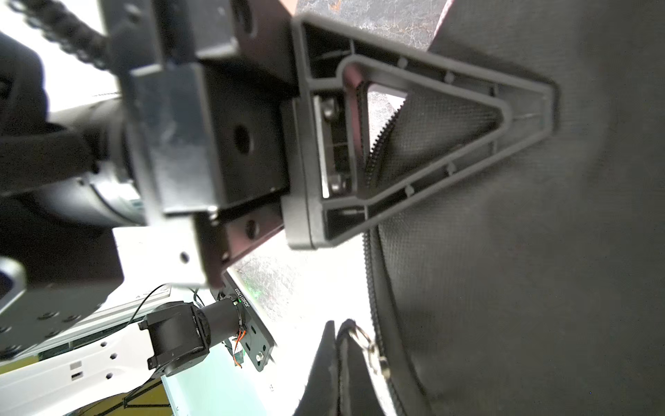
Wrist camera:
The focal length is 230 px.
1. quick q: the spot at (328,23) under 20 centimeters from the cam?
Yes
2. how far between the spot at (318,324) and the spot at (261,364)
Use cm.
15.5
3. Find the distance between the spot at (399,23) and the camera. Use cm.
22.8
